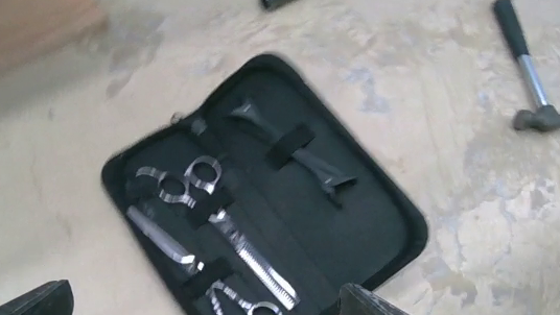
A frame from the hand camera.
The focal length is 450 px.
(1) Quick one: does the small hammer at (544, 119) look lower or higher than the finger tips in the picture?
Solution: Higher
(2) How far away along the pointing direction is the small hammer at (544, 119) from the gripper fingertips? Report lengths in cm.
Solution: 26.7 cm
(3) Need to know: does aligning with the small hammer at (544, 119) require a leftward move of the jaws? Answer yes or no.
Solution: No
